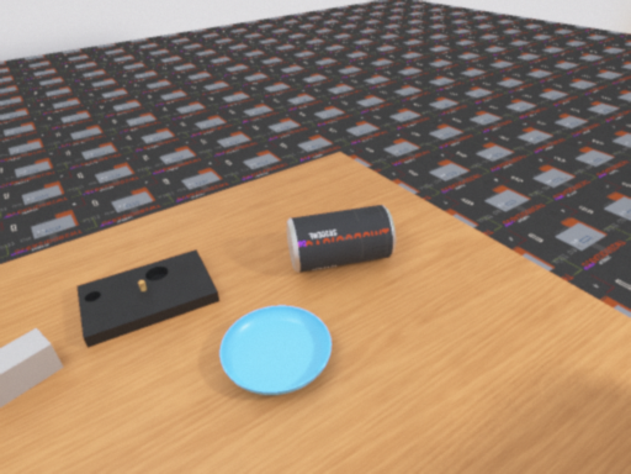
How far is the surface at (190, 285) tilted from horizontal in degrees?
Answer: 0°.
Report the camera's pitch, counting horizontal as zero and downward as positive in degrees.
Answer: 35°.
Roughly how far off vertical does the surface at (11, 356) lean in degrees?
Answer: 90°.
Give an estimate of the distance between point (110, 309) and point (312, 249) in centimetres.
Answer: 23 centimeters.
